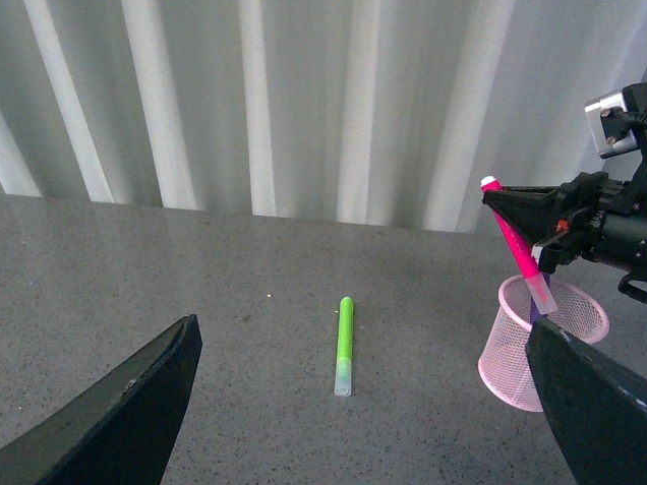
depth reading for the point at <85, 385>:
15 inches
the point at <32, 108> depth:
26 inches
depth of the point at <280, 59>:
22 inches
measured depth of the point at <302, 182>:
27 inches
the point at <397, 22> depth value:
20 inches
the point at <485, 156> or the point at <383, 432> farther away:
The point at <485, 156>
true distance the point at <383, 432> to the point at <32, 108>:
28 inches
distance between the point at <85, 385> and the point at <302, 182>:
17 inches
